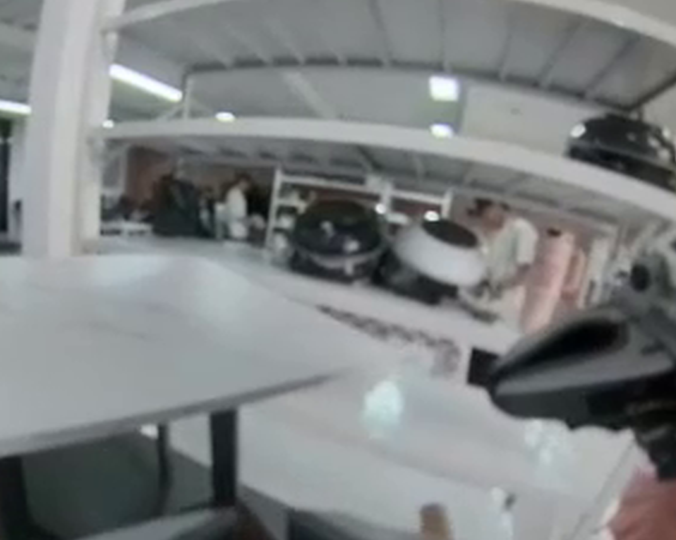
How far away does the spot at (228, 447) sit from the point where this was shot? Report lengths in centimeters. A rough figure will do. 52
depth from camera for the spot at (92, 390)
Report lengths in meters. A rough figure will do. 0.26
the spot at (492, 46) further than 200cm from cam no
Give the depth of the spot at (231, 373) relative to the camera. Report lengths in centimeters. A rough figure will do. 36
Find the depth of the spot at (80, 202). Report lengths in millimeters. 1147
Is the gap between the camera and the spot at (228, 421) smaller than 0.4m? no
